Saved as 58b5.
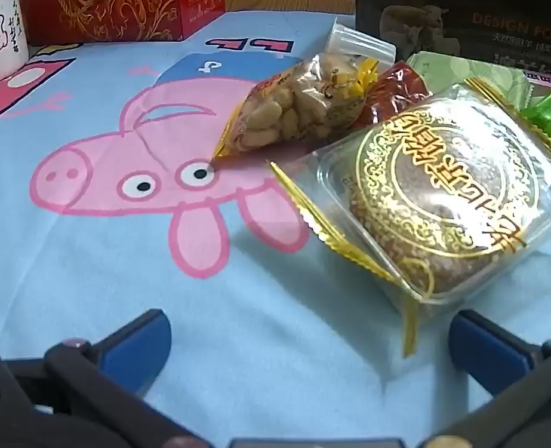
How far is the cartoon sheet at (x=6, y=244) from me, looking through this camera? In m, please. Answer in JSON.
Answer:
{"result_m": 0.187}
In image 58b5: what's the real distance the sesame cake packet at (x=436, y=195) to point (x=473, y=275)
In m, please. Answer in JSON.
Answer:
{"result_m": 0.030}
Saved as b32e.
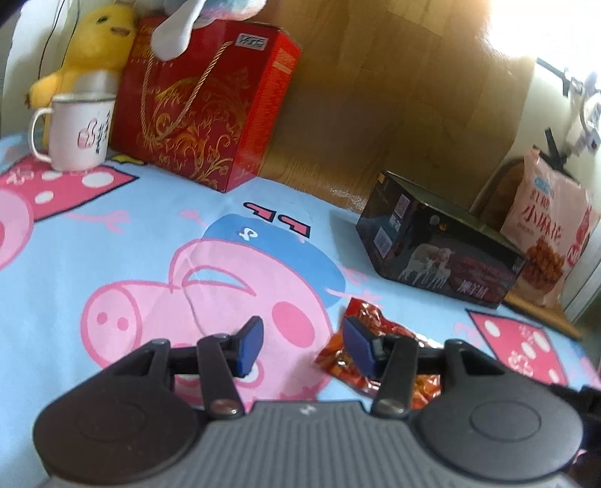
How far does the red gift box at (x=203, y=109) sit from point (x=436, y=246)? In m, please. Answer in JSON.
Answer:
{"result_m": 0.285}
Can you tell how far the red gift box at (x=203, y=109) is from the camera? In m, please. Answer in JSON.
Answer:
{"result_m": 0.263}
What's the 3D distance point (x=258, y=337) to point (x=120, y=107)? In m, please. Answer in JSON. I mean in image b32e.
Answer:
{"result_m": 0.356}
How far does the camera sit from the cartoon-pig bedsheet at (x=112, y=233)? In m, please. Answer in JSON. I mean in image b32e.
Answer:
{"result_m": 0.179}
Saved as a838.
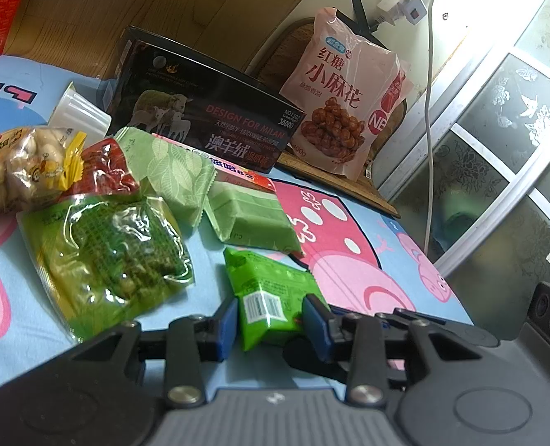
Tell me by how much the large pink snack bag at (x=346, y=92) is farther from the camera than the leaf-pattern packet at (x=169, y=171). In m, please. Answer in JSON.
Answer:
{"result_m": 0.237}
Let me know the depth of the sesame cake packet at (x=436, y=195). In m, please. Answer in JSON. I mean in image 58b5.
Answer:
{"result_m": 0.142}
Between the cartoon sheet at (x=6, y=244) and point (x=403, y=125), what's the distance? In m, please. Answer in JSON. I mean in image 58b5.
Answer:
{"result_m": 0.186}
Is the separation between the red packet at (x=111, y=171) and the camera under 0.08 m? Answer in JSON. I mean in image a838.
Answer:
{"result": false}
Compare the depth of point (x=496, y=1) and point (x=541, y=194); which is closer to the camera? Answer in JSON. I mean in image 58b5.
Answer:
{"result": "point (x=541, y=194)"}
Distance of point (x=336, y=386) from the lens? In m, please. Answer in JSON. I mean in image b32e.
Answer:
{"result_m": 0.149}
